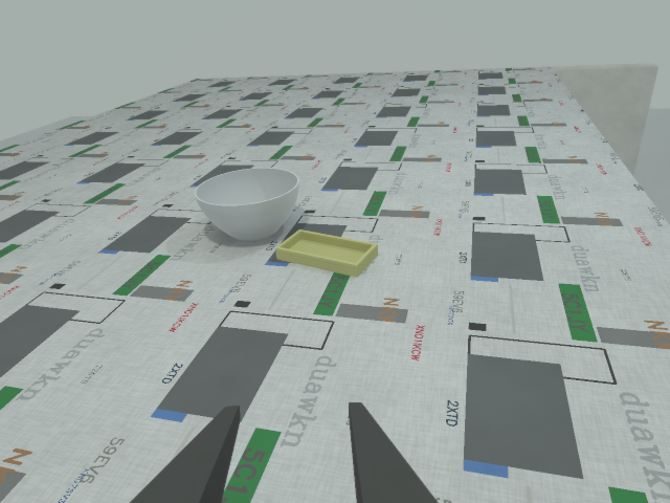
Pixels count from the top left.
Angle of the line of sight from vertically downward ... 62°
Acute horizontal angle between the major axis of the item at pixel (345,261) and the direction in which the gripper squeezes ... 31°
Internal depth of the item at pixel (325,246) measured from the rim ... 0.8 cm
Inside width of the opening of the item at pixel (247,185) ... 9.4 cm
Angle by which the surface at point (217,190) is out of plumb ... 18°
